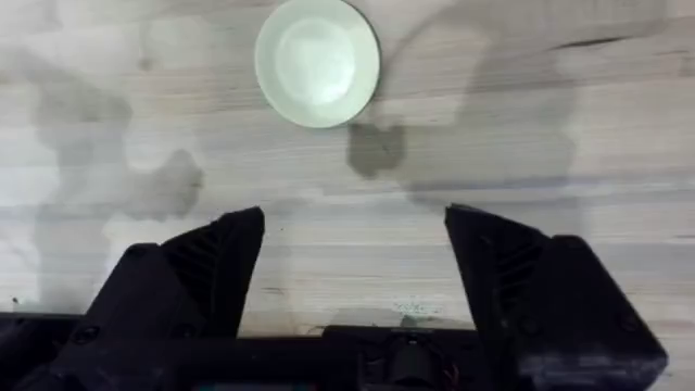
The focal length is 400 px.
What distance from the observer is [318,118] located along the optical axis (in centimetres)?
37.2

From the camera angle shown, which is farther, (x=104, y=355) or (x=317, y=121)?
(x=317, y=121)

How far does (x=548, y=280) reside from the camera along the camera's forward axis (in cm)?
17.0

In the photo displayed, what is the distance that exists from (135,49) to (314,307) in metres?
0.325

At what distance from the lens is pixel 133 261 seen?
0.138 m

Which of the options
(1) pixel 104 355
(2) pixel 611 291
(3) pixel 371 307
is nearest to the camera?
(1) pixel 104 355

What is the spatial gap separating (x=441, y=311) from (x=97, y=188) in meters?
0.403

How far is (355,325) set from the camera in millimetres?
441

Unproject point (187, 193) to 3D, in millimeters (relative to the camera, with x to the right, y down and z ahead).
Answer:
(-178, 4, 429)

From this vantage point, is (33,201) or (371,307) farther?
(33,201)

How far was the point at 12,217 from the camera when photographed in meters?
0.481

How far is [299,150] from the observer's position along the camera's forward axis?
1.287 feet

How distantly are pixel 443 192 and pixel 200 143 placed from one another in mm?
250

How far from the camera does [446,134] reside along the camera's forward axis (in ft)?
1.191

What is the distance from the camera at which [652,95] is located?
0.326m

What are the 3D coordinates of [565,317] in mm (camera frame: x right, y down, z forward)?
(84, 51, 157)

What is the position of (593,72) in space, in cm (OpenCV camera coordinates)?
(20.0, -9.8, 32.8)

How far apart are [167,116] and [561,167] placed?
0.383 meters

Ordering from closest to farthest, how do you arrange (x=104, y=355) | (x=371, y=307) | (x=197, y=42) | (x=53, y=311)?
(x=104, y=355) → (x=197, y=42) → (x=371, y=307) → (x=53, y=311)

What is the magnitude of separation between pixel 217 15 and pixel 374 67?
0.155 metres

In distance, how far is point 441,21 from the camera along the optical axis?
337 millimetres

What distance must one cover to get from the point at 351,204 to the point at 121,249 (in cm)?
28.4

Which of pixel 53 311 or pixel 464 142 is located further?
pixel 53 311
